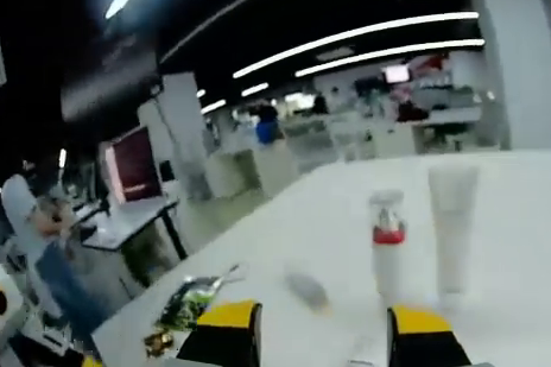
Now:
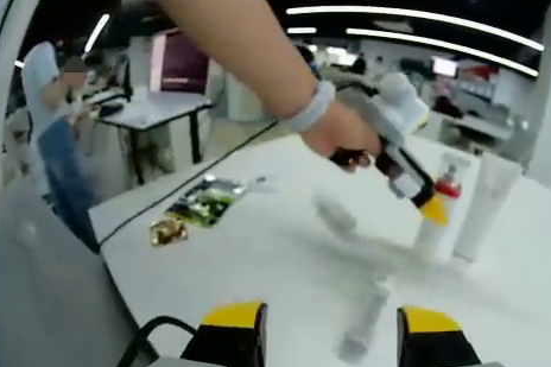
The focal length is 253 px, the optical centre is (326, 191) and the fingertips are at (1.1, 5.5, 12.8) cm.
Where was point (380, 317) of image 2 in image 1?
out of view
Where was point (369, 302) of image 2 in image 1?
out of view
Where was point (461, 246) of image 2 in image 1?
[444, 280]
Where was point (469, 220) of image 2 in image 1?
[443, 248]
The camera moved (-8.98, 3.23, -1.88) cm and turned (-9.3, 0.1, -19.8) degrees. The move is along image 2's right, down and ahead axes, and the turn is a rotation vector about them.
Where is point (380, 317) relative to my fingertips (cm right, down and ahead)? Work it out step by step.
Same point in image 1: out of view, so can't triangulate
Depth ≈ 26.6 cm
Right of the camera ≈ 6.4 cm
Down from the camera ≈ 14.9 cm
From the fingertips = (right, down, depth) - fingertips = (6.4, 14.9, 26.6) - (1.1, 5.5, 12.8) = (5.3, 9.4, 13.8) cm
If I closed now, would that point be between the fingertips? no
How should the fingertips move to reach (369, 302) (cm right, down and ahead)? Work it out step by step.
Same point in image 1: out of view, so can't triangulate
Depth ≈ 25.2 cm
Right of the camera ≈ 4.7 cm
Down from the camera ≈ 12.0 cm
From the fingertips = (right, down, depth) - fingertips = (4.7, 12.0, 25.2) - (1.1, 5.5, 12.8) = (3.6, 6.5, 12.4) cm
If I closed now, would that point be between the fingertips? no
